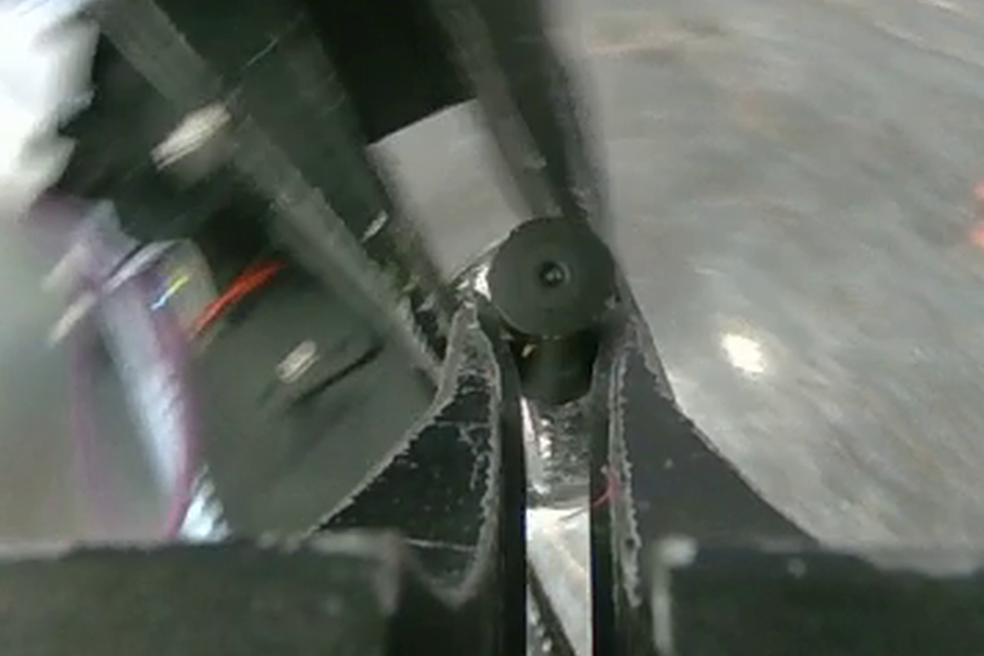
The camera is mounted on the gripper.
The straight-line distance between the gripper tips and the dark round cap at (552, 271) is 2.9 centimeters.
